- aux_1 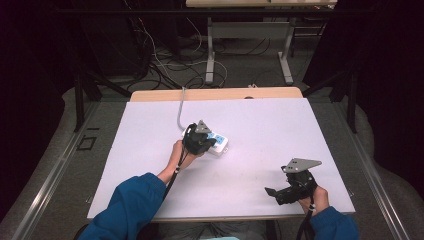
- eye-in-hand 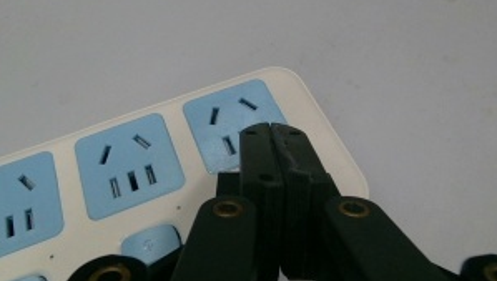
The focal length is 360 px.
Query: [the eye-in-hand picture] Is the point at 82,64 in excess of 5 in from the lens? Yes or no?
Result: Yes.
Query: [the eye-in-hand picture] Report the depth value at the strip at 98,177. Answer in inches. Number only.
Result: 4.9
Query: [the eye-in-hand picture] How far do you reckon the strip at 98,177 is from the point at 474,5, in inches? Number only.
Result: 8.4
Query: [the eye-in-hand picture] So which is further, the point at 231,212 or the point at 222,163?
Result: point at 222,163
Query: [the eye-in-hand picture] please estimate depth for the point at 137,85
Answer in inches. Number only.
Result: 7.1
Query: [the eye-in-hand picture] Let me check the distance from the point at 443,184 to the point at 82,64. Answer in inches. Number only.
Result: 7.1
